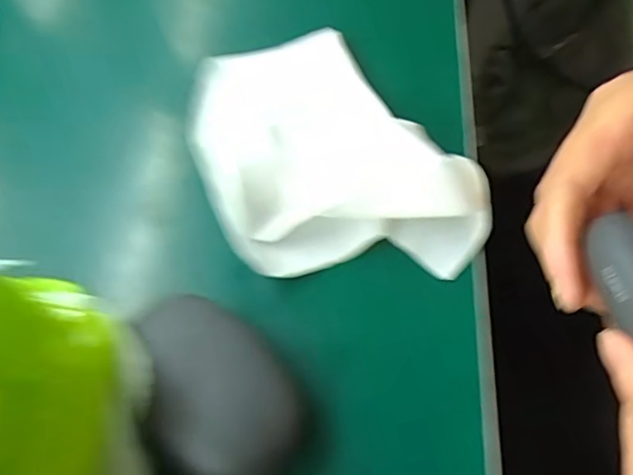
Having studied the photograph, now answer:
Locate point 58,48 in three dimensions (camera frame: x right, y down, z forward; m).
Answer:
(-0.228, -0.169, 0.522)

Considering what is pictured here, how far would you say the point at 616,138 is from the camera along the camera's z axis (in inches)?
7.82

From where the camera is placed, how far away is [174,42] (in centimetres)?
54.8

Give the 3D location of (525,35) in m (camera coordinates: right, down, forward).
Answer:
(0.421, -0.405, 1.098)

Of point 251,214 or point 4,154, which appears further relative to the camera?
point 4,154

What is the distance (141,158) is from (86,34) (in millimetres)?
162

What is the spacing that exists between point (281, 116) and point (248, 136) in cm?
1.7

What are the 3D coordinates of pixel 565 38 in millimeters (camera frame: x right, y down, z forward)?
(492, -393, 1073)

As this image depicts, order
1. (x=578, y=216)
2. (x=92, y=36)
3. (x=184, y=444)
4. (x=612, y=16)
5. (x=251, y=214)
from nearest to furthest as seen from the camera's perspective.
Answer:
(x=184, y=444) < (x=578, y=216) < (x=251, y=214) < (x=92, y=36) < (x=612, y=16)

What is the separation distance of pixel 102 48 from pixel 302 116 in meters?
0.365

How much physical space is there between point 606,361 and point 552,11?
1102mm

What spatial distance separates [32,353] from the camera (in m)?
0.155

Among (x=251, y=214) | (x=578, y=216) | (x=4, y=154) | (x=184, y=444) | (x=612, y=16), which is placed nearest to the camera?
(x=184, y=444)

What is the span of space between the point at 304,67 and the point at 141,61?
1.196 ft

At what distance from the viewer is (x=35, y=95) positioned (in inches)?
21.86

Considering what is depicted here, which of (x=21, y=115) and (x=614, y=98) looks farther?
(x=21, y=115)

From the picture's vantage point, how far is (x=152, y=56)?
0.562 m

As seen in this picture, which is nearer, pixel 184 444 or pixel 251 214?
pixel 184 444

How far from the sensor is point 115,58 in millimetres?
554

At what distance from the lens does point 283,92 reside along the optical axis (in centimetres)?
25.7

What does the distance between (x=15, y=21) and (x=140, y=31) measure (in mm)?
99

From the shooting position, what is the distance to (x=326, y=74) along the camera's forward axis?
0.254m

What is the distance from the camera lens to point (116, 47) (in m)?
0.545
